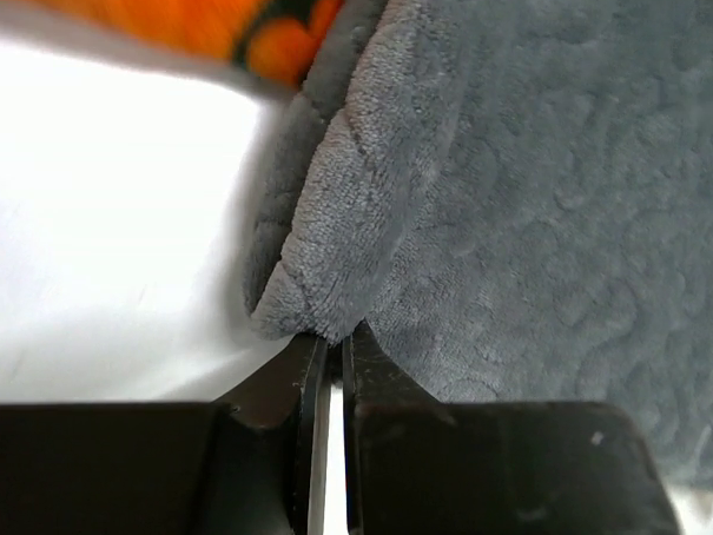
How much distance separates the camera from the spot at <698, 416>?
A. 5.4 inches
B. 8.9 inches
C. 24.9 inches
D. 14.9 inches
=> B. 8.9 inches
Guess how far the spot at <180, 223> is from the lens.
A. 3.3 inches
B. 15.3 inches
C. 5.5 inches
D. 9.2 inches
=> C. 5.5 inches
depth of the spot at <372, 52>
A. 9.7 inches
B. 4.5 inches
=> B. 4.5 inches
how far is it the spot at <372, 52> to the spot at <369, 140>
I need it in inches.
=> 0.9 inches
